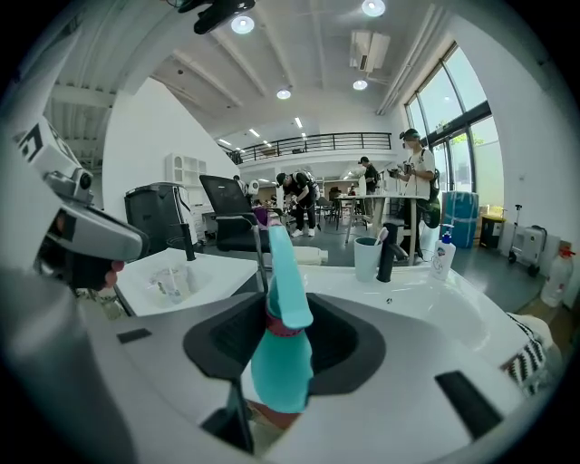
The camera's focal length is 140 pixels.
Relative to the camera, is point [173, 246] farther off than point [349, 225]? No
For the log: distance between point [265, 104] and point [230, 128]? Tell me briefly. Roughly 208 centimeters.
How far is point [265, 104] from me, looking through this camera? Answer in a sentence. The camera is 482 centimeters from point [265, 104].
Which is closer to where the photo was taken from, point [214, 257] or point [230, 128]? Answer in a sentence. Point [214, 257] is closer.
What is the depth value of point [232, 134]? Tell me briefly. Roughly 581 centimeters.
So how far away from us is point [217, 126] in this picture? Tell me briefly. Approximately 557 centimeters.
